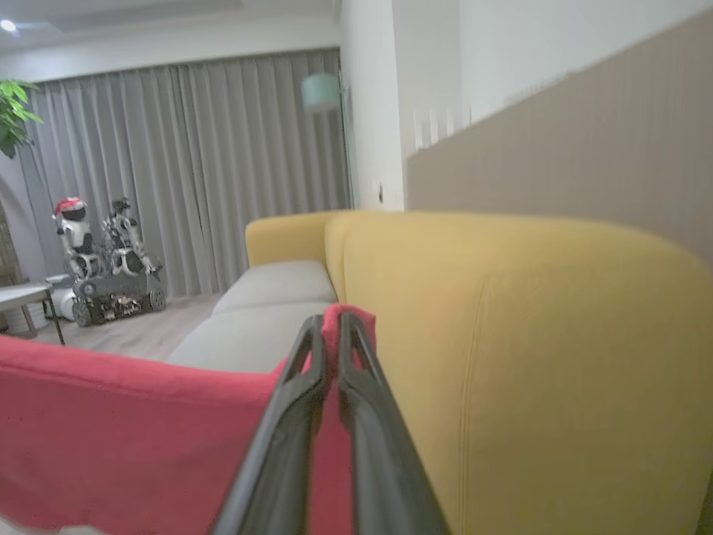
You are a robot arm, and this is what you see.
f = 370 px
> The yellow sofa backrest at column 522, row 356: less than 0.7 meters from camera? Yes or no?
yes
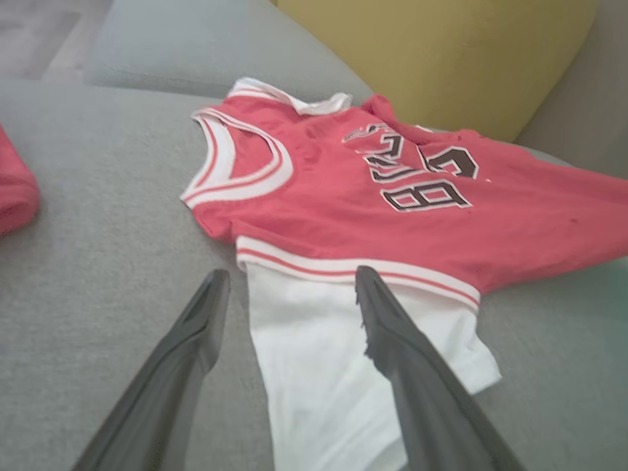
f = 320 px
> The white sleeve at column 330, row 366: less than 0.08 meters from camera? Yes or no?
no
